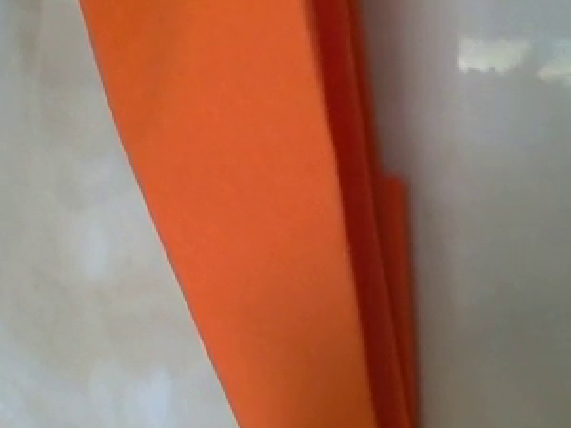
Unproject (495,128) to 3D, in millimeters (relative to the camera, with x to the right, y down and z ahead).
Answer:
(19, -8, 69)

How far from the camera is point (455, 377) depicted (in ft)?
0.246

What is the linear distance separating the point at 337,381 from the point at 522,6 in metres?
0.040

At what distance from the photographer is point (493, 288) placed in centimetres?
7.1

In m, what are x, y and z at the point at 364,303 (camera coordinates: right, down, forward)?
(0.008, 0.009, 0.076)

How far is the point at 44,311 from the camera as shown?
0.127 m

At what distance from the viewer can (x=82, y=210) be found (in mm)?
115

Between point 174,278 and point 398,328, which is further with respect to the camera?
point 174,278

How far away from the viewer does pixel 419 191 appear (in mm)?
75

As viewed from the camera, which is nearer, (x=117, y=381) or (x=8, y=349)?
(x=117, y=381)

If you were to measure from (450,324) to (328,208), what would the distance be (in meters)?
0.017

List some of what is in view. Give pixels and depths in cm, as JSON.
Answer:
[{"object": "paper", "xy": [229, 130], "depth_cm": 8.2}]

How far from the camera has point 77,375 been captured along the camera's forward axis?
0.123 meters

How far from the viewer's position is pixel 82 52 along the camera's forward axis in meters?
0.109

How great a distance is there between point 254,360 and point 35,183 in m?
0.057

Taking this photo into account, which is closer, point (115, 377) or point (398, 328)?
point (398, 328)

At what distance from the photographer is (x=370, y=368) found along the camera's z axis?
0.076 meters
